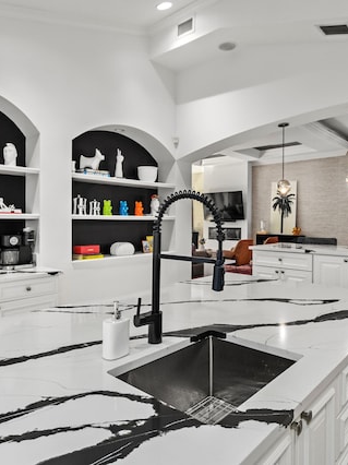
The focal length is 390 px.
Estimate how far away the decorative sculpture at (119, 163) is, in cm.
427.7
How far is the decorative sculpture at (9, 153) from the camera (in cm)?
335.2
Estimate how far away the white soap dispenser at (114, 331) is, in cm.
113.9
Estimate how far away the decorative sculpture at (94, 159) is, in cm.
400.0
